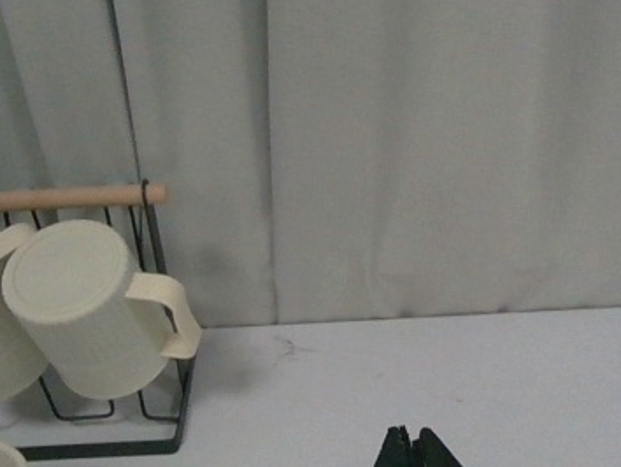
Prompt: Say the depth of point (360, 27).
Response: 463 mm

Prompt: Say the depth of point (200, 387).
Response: 553 mm

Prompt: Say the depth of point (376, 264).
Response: 579 mm

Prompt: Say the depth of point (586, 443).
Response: 484 mm

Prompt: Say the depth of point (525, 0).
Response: 460 mm

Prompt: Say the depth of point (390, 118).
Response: 500 mm

